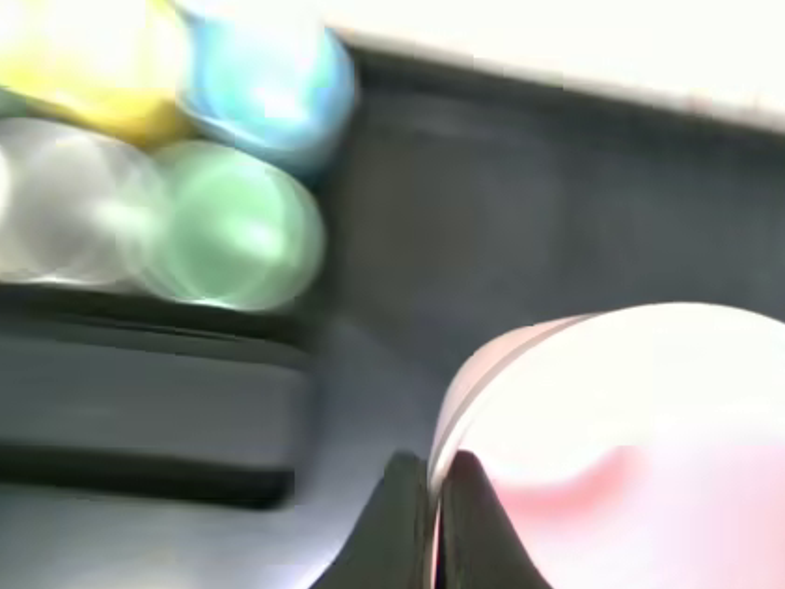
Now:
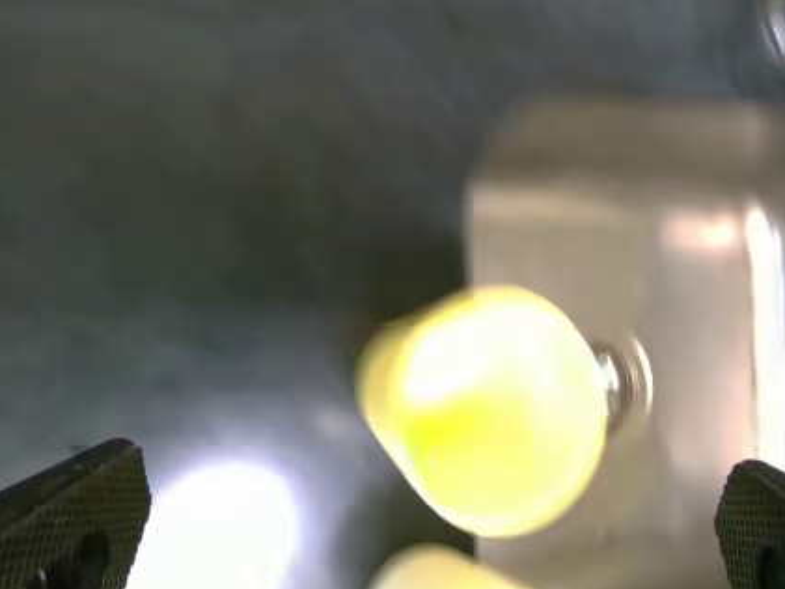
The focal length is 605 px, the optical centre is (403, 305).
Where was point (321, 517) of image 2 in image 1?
out of view
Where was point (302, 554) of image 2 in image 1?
out of view
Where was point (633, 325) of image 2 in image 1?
out of view
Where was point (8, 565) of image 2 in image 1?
on the gripper
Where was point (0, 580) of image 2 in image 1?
on the gripper
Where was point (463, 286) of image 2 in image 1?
hidden
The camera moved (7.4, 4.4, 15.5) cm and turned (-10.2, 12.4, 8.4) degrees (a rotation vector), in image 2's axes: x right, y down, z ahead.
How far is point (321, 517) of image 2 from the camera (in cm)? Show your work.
In image 1: out of view, so can't triangulate
Depth by eye: about 26.2 cm
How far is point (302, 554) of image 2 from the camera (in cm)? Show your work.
In image 1: out of view, so can't triangulate
Depth by eye: about 25.8 cm
